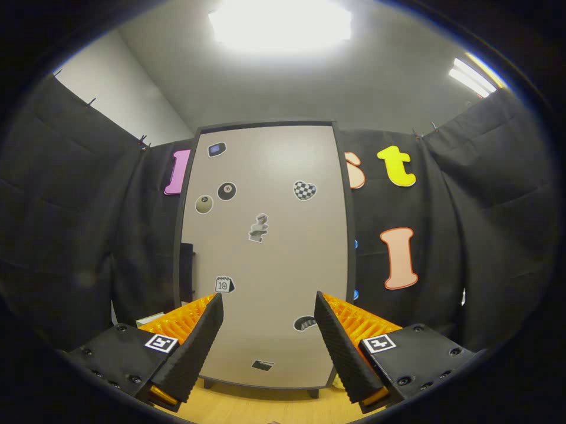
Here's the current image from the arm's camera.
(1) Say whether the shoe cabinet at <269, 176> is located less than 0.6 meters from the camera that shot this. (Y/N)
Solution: Y
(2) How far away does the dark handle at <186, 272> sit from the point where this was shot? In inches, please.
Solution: around 13.1 inches
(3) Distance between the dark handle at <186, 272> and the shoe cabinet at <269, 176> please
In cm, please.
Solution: around 28.7 centimeters
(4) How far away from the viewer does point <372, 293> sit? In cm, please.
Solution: around 74.0 centimeters
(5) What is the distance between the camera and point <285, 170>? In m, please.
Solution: around 0.413 meters
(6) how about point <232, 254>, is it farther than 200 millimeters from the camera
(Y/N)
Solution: Y
